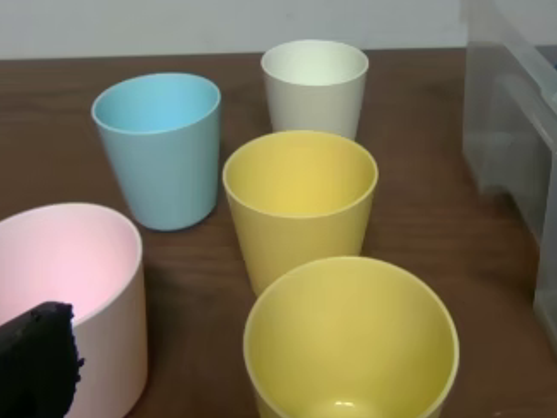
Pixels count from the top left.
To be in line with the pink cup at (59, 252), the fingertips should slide 126mm left.
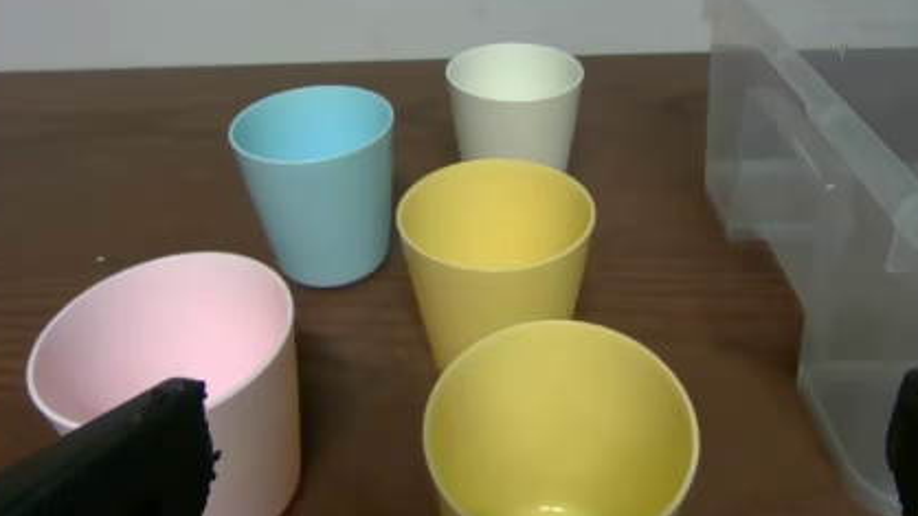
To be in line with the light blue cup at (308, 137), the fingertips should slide 116mm left.
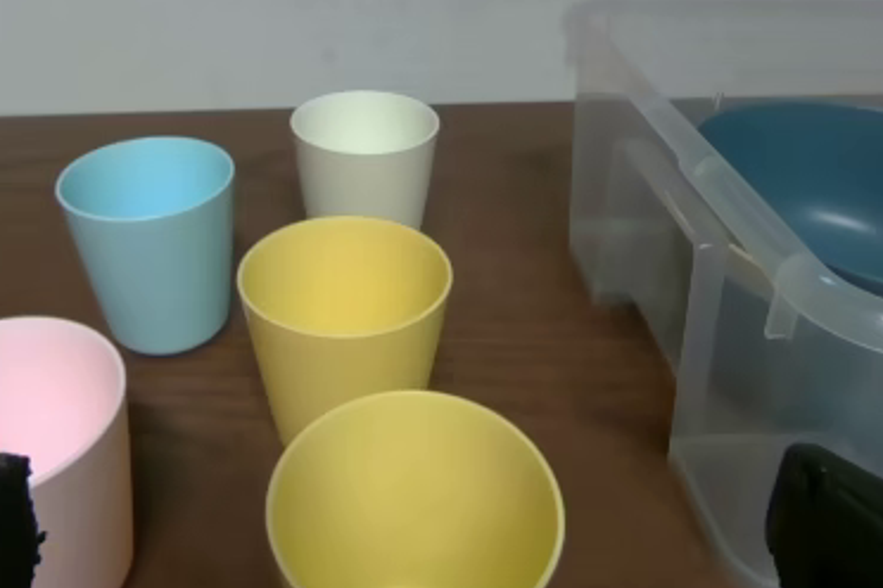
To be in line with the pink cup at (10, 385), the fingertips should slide 126mm left.
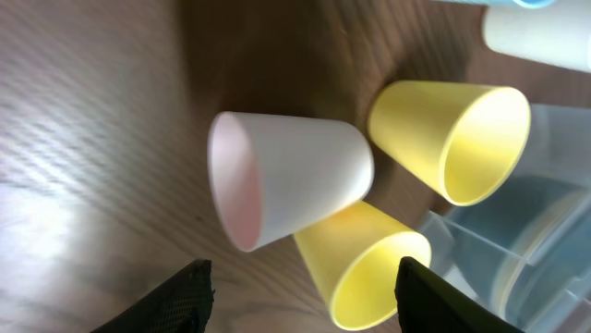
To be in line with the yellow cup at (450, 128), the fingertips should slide 84mm right.
